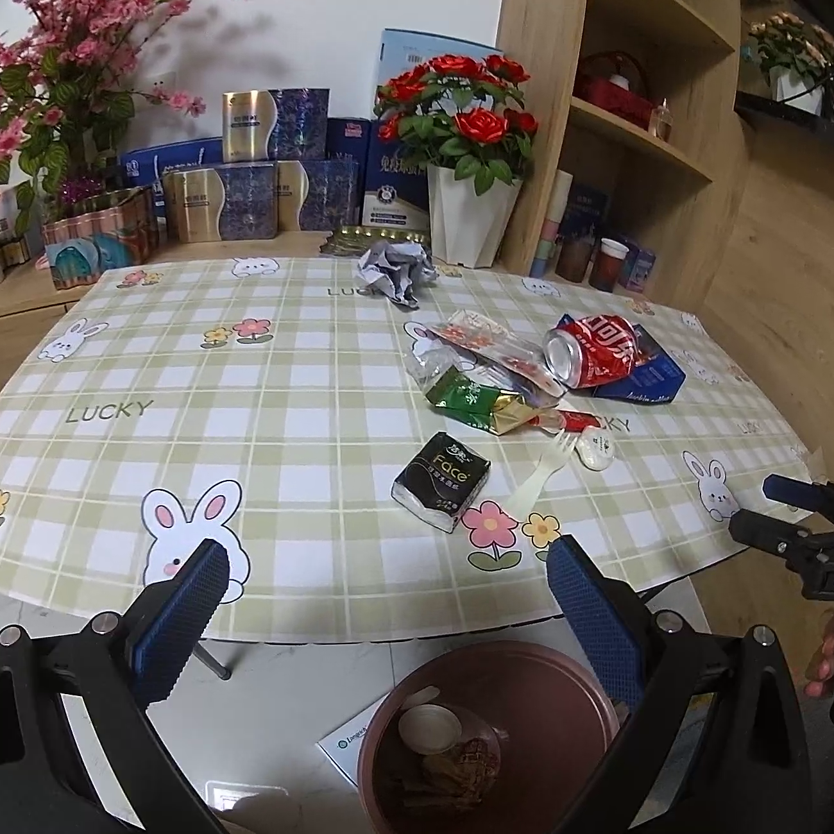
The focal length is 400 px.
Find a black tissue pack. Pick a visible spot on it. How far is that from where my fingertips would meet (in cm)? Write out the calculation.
Where the fingertips would meet: at (383, 529), depth ≈ 13.1 cm
Black tissue pack: at (441, 482), depth ≈ 26.3 cm
Ahead = object depth - fingertip depth = 26.3 - 13.1 = 13.2 cm
Right of the fingertips ≈ 3.9 cm
Down from the fingertips ≈ 0.3 cm
Distance = sqrt(ahead^2 + right^2 + down^2) = sqrt(13.2^2 + 3.9^2 + 0.3^2) = 13.8 cm
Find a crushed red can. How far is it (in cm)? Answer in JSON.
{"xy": [592, 350], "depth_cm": 37.8}
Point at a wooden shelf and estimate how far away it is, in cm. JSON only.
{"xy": [630, 129], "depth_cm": 45.2}
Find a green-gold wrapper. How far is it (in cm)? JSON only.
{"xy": [476, 401], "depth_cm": 32.2}
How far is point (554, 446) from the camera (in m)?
0.324
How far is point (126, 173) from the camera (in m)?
0.638
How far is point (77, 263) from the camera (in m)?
0.526
